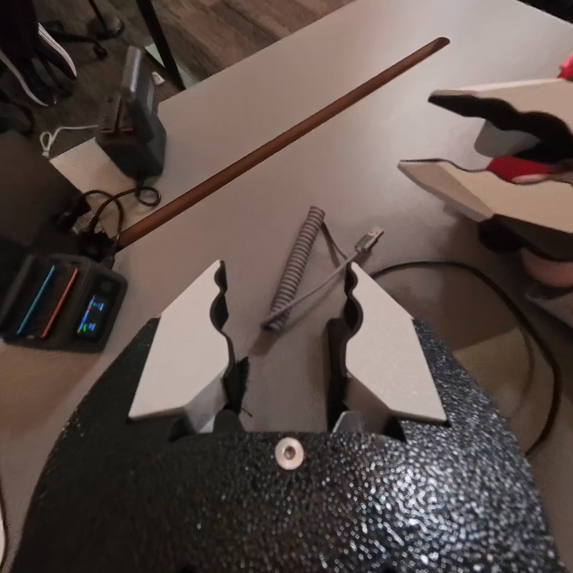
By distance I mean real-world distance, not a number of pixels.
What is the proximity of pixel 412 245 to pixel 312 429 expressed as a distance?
197 mm

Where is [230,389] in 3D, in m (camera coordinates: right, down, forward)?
(-0.017, 0.031, 0.073)

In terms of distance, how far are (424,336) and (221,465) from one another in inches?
2.87

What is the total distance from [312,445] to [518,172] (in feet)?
0.99

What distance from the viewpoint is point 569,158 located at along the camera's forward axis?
148 mm

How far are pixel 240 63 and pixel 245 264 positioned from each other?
1.072ft

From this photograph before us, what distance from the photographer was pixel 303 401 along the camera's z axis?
20.0 centimetres

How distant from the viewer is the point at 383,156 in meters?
0.28

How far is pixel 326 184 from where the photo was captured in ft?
0.90

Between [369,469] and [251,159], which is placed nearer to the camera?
[369,469]

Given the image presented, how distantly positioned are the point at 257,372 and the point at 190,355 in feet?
0.47

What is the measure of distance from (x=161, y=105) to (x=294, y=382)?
1.294 ft

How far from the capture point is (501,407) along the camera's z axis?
0.19m

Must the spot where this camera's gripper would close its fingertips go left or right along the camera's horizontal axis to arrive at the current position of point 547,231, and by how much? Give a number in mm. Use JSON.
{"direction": "right", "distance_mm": 148}

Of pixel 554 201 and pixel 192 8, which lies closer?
pixel 554 201

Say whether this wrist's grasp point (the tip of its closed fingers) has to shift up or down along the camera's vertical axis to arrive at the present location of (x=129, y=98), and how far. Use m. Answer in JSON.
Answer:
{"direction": "up", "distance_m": 0.147}

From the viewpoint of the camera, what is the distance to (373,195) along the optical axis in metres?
0.27

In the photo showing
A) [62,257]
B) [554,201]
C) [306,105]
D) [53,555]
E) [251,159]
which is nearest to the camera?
[53,555]

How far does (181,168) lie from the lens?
0.29 meters

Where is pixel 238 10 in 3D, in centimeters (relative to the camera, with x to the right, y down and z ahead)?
(-33.2, -192.2, 167.7)

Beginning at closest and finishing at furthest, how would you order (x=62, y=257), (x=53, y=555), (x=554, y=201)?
(x=53, y=555), (x=554, y=201), (x=62, y=257)

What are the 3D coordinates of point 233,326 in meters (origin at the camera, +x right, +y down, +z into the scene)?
(-0.050, 0.037, 0.224)

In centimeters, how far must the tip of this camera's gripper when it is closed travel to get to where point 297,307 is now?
8.4

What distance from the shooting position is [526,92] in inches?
5.42

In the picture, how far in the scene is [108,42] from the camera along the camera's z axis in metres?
1.61

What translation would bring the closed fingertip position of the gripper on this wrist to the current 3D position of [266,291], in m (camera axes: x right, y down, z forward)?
(-0.019, 0.020, 0.082)

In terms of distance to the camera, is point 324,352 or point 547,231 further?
point 324,352
